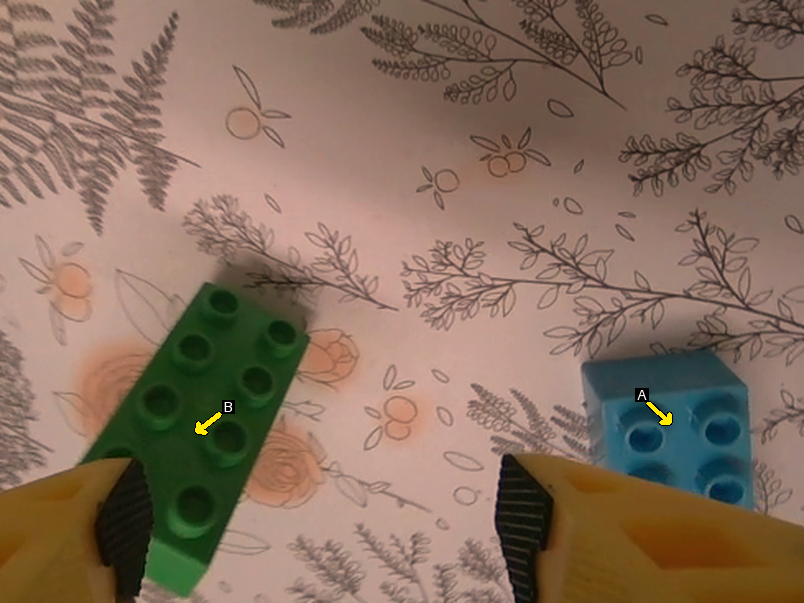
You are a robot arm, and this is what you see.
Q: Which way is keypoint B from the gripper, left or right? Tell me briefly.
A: My answer: left.
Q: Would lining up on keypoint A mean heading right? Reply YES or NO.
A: YES
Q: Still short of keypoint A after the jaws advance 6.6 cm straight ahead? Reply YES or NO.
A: NO
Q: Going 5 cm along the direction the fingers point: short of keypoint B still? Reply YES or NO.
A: NO
